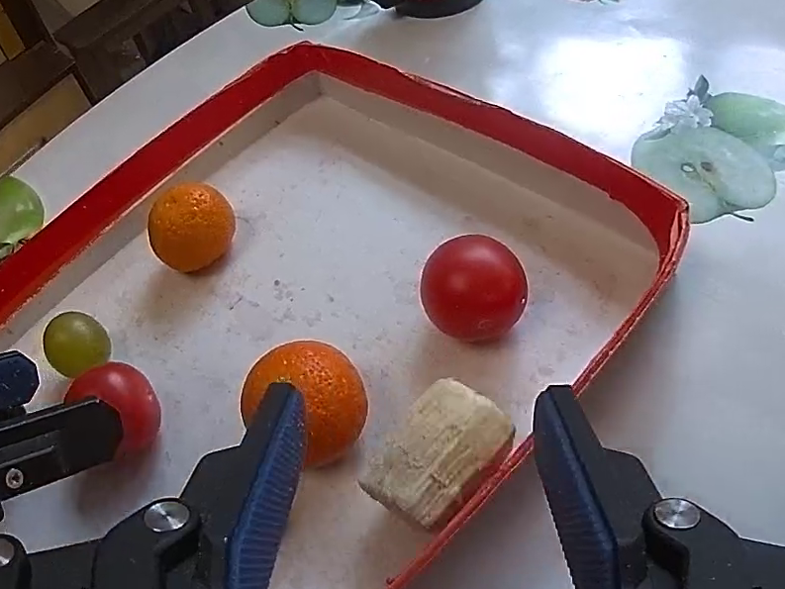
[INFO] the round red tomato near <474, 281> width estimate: 3.2 cm.
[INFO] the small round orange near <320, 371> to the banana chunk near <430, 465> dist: 3.9 cm.
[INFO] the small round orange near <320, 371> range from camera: 16.0 cm.
